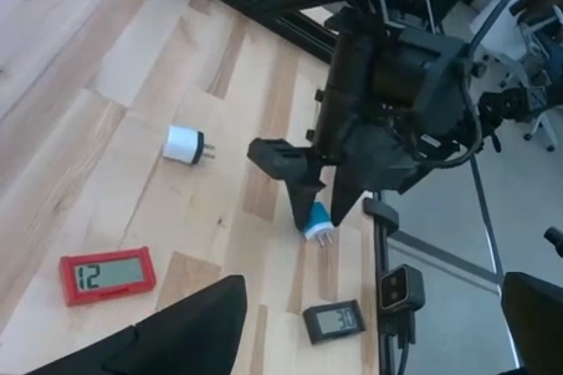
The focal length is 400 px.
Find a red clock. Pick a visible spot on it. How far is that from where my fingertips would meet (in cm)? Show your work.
Where the fingertips would meet: at (380, 292), depth ≈ 11.0 cm
Red clock: at (105, 275), depth ≈ 31.6 cm
Forward = object depth − fingertip depth = 31.6 − 11.0 = 20.6 cm
Right of the fingertips ≈ -19.8 cm
Down from the fingertips ≈ 2.3 cm
Total distance = √(forward² + right² + down²) = √(20.6² + (-19.8)² + 2.3²) = 28.7 cm
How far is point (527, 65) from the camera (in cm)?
396.3
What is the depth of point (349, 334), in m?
0.433
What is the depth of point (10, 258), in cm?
29.6
